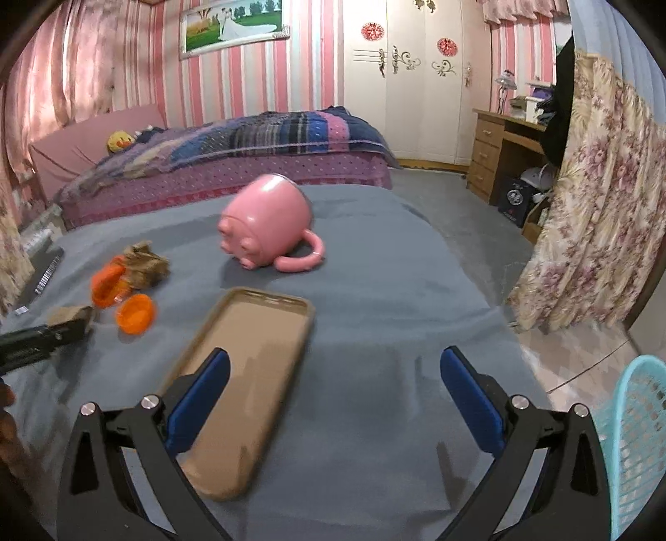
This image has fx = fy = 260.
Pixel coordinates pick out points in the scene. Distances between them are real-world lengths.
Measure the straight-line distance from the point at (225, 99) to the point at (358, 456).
Approximately 327.8 centimeters
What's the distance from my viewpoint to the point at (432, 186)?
Approximately 193.7 centimeters
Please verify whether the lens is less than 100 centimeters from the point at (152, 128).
No
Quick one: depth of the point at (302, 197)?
Approximately 23.3 centimeters
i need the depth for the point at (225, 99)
Approximately 227.7 centimeters
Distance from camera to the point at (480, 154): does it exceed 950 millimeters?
Yes
